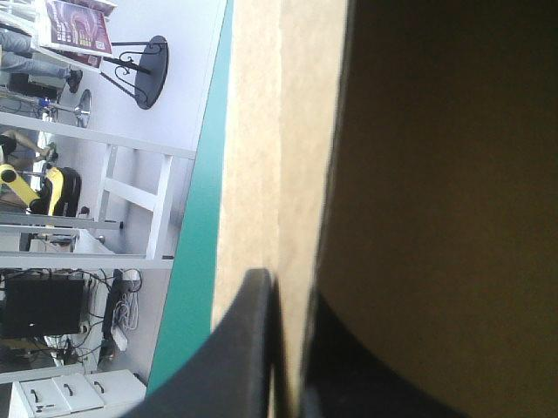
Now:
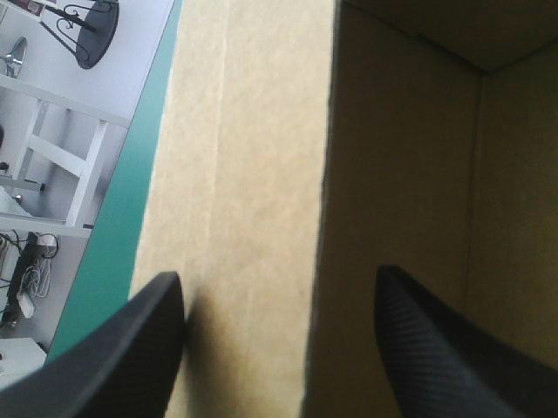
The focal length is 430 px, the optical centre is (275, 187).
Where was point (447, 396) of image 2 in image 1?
on the gripper
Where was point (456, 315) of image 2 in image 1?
on the gripper
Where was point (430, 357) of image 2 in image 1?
on the gripper
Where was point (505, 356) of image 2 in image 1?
on the gripper
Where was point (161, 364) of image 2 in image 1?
on the gripper
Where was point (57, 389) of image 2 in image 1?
on the gripper
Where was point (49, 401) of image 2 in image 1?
on the gripper
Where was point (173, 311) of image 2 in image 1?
on the gripper
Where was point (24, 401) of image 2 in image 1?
on the gripper
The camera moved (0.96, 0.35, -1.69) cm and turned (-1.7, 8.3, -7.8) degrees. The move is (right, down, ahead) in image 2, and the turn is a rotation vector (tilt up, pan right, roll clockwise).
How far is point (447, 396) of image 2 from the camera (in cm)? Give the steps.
In image 1: it moves with the camera, so can't triangulate
Depth ≈ 7.5 cm
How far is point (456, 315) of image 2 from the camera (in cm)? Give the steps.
In image 1: it moves with the camera, so can't triangulate
Depth ≈ 8.9 cm
